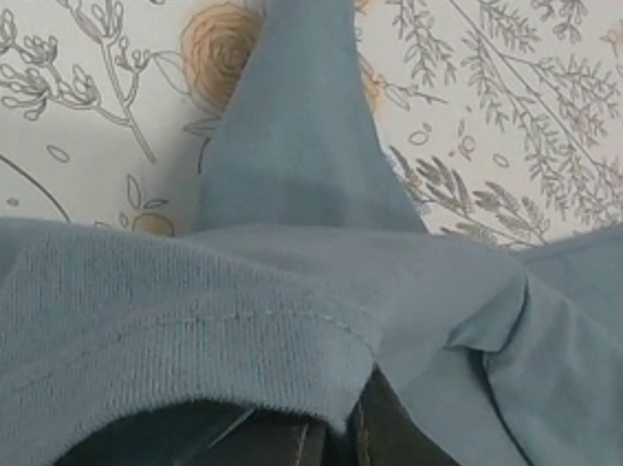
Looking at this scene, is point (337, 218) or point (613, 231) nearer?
point (337, 218)

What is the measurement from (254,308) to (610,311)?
266 mm

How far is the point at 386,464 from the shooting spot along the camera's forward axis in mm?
90

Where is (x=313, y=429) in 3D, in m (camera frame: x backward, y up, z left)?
(-0.104, -0.024, 0.000)

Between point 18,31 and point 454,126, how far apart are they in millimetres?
158

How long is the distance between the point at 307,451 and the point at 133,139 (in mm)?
187

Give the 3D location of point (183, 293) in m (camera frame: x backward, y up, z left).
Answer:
(-0.123, -0.009, 0.018)

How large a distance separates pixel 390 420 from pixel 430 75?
0.785 feet

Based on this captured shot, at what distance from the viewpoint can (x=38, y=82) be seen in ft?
0.838

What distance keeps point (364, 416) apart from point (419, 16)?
0.248 metres

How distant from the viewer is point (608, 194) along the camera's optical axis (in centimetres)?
36.4

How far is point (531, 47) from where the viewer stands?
356mm

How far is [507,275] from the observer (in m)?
0.298

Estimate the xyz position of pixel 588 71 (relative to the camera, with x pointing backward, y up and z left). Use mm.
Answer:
(-370, 70, -120)

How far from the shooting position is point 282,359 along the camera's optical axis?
11.3 cm

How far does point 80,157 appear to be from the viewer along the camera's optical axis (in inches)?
10.13

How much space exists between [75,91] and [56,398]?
0.525 ft

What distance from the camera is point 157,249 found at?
0.131 metres

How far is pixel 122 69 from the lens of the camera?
0.880 ft
